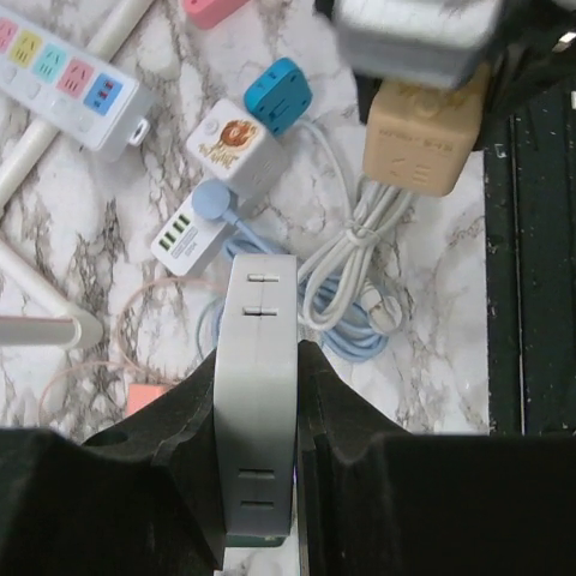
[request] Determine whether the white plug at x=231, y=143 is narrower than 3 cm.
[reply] no
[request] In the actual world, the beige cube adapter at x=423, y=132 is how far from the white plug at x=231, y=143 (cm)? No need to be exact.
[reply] roughly 19 cm
